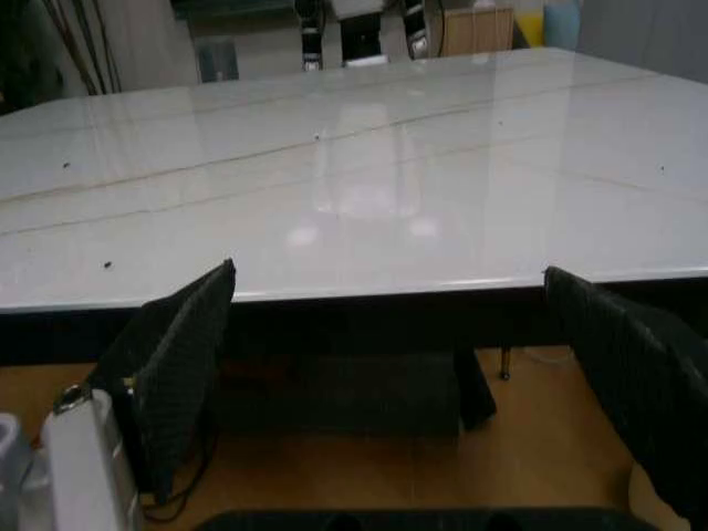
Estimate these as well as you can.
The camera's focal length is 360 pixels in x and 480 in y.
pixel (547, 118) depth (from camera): 0.399 m.
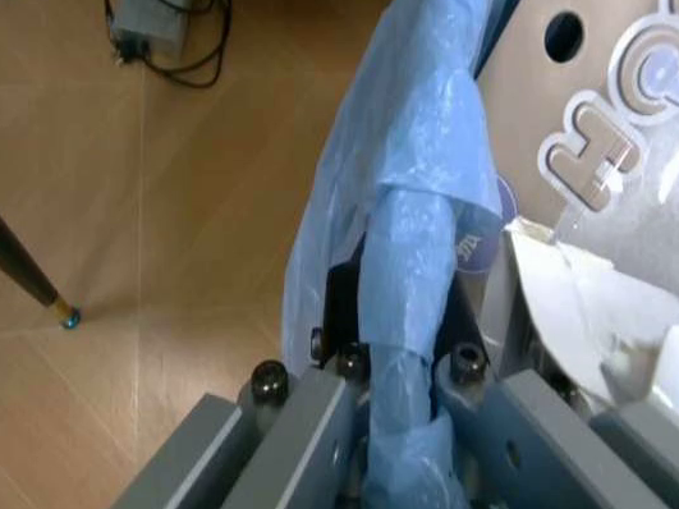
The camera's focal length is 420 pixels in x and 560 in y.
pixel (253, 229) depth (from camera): 0.855 m.
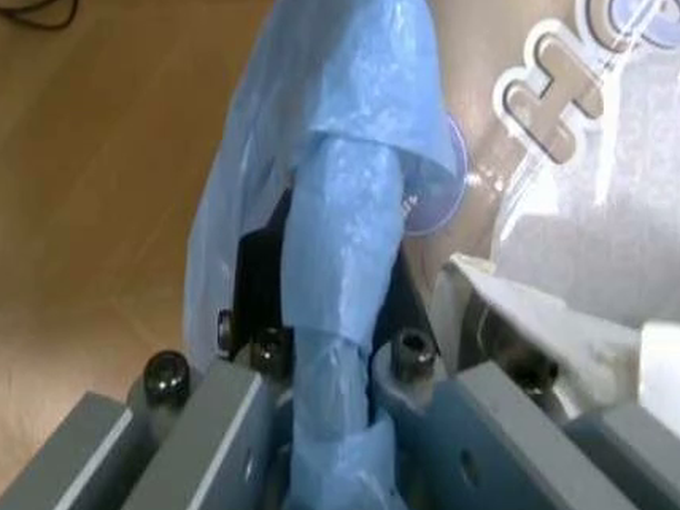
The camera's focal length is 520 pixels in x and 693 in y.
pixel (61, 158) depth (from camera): 0.778 m.
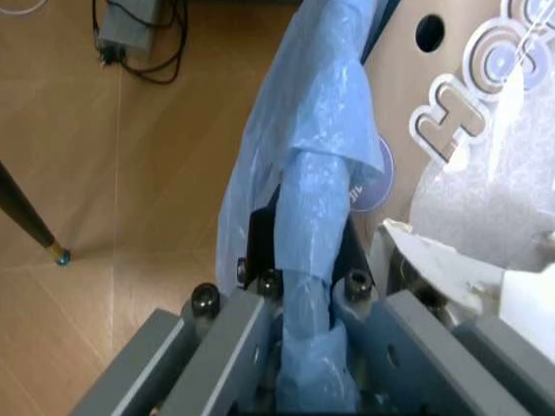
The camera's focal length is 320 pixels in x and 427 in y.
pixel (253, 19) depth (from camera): 0.998 m.
